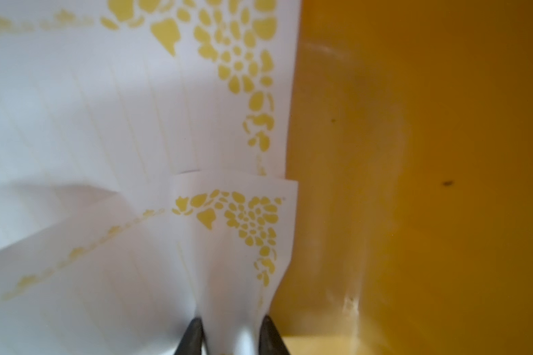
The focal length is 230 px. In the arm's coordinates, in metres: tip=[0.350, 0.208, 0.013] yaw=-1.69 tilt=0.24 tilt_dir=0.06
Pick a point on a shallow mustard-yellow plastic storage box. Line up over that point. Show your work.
Shallow mustard-yellow plastic storage box: pixel (441, 184)
Spot straight below the gripper: (234, 330)
Offset right in the picture ~ 0.053 m
Offset up in the picture ~ 0.063 m
Picture right, in the arm's axes = (cos(yaw), sin(yaw)) = (cos(-1.69), sin(-1.69)) = (-0.119, -0.993)
Picture up, in the arm's axes = (-sin(yaw), cos(yaw)) = (0.993, -0.119)
Move = offset right * picture right + offset up * picture up = 0.053 * (-0.119, -0.993) + 0.063 * (0.993, -0.119) = (0.056, -0.060) m
Target = tip + move = (0.350, 0.208) + (0.056, -0.060) = (0.406, 0.148) m
Distance to move = sqrt(0.056**2 + (-0.060)**2) = 0.082 m
Already lined up (within 0.02 m)? 0.082 >= 0.02, so no
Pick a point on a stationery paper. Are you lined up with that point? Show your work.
Stationery paper: pixel (79, 99)
Spot straight below the gripper: (234, 330)
Offset right in the picture ~ -0.040 m
Offset up in the picture ~ 0.081 m
Picture right, in the arm's axes = (cos(yaw), sin(yaw)) = (cos(-1.69), sin(-1.69)) = (-0.119, -0.993)
Picture up, in the arm's axes = (-sin(yaw), cos(yaw)) = (0.993, -0.119)
Move = offset right * picture right + offset up * picture up = -0.040 * (-0.119, -0.993) + 0.081 * (0.993, -0.119) = (0.085, 0.030) m
Target = tip + move = (0.350, 0.208) + (0.085, 0.030) = (0.435, 0.238) m
Distance to move = sqrt(0.085**2 + 0.030**2) = 0.090 m
Lined up (within 0.02 m)? 0.090 >= 0.02, so no
